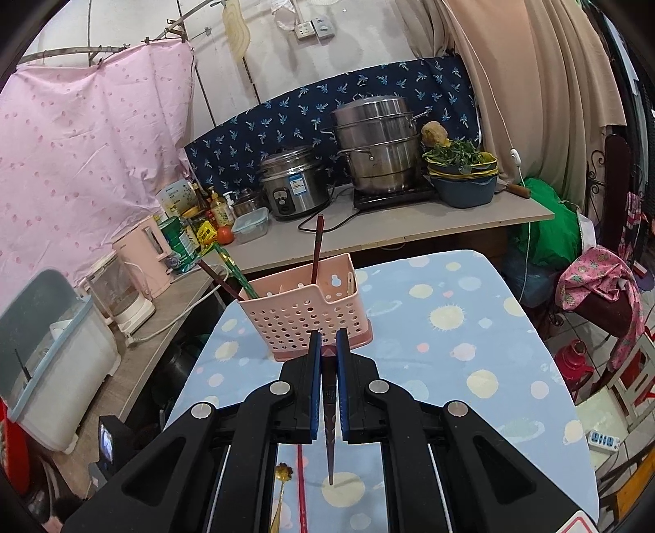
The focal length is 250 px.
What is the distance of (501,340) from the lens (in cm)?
32.3

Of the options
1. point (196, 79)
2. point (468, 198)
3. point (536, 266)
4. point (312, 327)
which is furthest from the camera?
point (196, 79)

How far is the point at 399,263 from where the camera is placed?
0.59m

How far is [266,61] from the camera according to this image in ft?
2.95

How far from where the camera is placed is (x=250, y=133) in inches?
40.78

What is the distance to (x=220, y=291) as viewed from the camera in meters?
0.83

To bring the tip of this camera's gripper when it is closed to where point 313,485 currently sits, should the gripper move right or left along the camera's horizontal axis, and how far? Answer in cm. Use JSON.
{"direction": "left", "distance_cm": 2.1}

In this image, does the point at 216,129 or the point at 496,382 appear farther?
the point at 216,129

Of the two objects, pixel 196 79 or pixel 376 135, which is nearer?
pixel 376 135

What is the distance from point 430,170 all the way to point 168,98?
49.40 inches

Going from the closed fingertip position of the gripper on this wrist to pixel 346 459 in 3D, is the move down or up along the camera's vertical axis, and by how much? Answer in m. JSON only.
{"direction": "down", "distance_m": 0.198}

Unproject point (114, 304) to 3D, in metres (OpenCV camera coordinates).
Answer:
(-0.740, 0.100, 0.636)

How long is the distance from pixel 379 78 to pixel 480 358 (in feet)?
3.60

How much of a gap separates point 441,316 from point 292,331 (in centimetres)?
25.7

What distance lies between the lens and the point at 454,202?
0.68 metres

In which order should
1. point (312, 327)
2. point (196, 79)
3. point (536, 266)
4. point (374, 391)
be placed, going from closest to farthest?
point (374, 391) → point (312, 327) → point (536, 266) → point (196, 79)

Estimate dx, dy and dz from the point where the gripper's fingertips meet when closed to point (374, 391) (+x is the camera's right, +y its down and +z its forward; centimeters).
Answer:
(1.3, -0.1, -5.8)

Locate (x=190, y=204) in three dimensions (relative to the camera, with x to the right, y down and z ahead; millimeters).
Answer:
(-717, -368, 1141)

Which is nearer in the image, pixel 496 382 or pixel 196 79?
pixel 496 382

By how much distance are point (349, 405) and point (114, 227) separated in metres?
1.06

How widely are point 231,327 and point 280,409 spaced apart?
0.57 meters

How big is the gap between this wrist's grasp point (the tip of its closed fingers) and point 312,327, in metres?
0.27

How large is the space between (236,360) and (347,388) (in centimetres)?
46.5

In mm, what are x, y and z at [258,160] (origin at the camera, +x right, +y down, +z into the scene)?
(-350, -565, 1132)

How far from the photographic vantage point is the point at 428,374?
1.075ft

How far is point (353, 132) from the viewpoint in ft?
2.31

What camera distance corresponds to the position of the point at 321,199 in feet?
3.17
